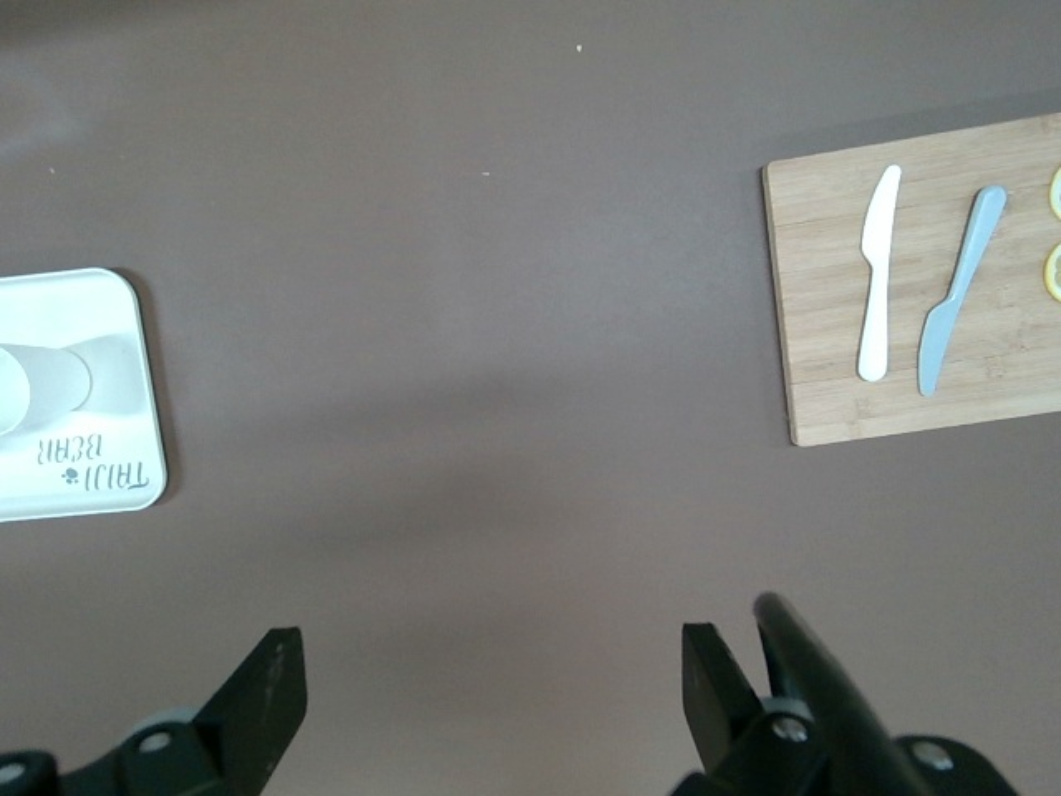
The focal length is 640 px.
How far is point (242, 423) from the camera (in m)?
0.581
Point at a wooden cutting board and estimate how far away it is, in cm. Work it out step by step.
Location: (1000, 372)
Endpoints: (908, 140), (945, 425)
Size in the image = sqrt((945 - 908)**2 + (425 - 140)**2) = 287 px
Actual size ~ 23.7 cm
Distance = focal length * actual size / size in the image = 640 * 23.7 / 287 = 52.9 cm
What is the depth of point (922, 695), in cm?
58.6
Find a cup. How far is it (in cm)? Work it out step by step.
Location: (45, 382)
Endpoints: (45, 349), (45, 423)
Size in the image = 423 - 349 = 74 px
Actual size ~ 6.3 cm
Distance = focal length * actual size / size in the image = 640 * 6.3 / 74 = 54.5 cm
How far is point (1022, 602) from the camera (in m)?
0.570
